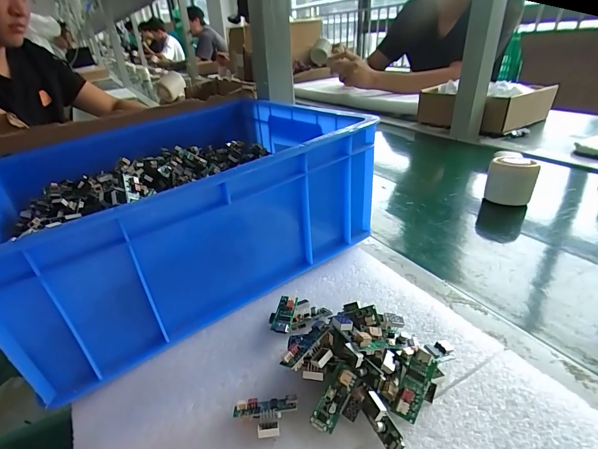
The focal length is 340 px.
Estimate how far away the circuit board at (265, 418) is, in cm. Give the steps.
Edges: (232, 414), (296, 408)
Physical span ≈ 3.9 cm
Span in pixels = √((296 - 232)² + (414 - 408)²) = 64 px
Depth = focal length · physical span / span in pixels = 340 · 3.9 / 64 = 20.7 cm
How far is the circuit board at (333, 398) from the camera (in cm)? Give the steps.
Edges: (349, 366), (318, 429)
Physical span ≈ 4.2 cm
Span in pixels = √((349 - 318)² + (429 - 366)²) = 70 px
Depth = focal length · physical span / span in pixels = 340 · 4.2 / 70 = 20.4 cm
